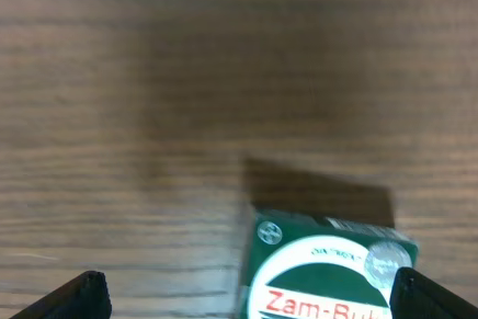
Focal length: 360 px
How far apart are the jaw tips and the green Zam-Buk box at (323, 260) in m? Use a full sentence.
Answer:
Measured at the fingertips, my distance to the green Zam-Buk box is 0.047 metres.
